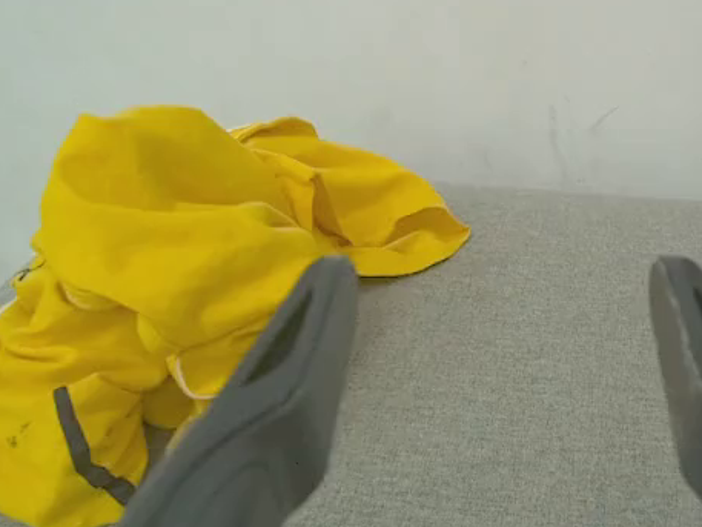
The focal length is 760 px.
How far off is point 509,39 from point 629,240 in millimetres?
213

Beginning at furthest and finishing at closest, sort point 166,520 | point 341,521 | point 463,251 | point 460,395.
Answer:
point 463,251
point 460,395
point 341,521
point 166,520

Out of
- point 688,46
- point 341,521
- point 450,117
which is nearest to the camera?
point 341,521

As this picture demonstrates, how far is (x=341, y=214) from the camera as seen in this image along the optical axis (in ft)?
1.34

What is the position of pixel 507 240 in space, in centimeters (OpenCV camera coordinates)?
(8.3, -1.1, 40.7)

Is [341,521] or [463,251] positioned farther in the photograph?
[463,251]

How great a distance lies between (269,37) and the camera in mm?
606

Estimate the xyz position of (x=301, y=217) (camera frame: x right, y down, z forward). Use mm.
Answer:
(-21, -21, 353)

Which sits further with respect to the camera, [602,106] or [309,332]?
[602,106]

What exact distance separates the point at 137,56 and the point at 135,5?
0.04 metres

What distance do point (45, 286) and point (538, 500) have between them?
18.9 cm

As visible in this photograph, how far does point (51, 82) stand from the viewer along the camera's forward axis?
27.66 inches

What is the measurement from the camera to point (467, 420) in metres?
0.30

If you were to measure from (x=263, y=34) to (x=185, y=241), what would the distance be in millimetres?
365

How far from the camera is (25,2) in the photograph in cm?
66.0

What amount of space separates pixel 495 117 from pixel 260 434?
52.9 cm

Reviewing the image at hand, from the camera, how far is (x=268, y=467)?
0.08 m

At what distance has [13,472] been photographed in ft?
0.94

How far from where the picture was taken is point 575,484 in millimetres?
262

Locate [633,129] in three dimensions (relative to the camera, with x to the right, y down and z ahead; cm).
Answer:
(21.1, -9.9, 54.5)

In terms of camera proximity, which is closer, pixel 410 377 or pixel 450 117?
pixel 410 377

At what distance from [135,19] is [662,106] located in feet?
1.37

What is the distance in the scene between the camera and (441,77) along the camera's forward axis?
575 mm
